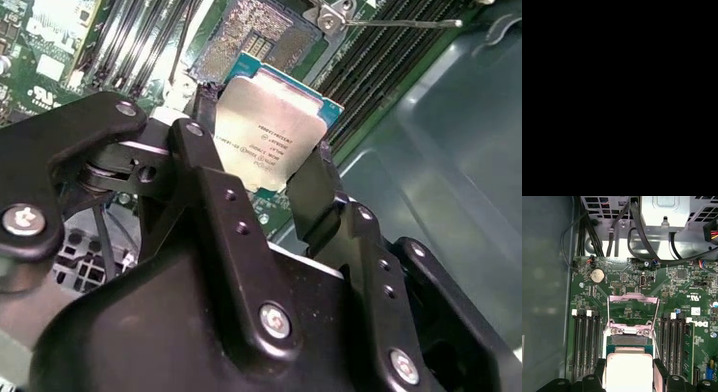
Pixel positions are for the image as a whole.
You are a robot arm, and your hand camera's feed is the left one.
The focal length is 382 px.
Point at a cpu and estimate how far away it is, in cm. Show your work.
Location: (273, 136)
Edges: (217, 102), (308, 155)
Span in pixels = √((308 - 217)² + (155 - 102)²) = 105 px
Actual span ≈ 4.2 cm
Distance = focal length · actual span / span in pixels = 382 · 4.2 / 105 = 15.3 cm
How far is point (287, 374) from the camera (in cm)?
6.2
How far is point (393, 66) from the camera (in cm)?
21.6
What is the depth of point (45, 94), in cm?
22.6
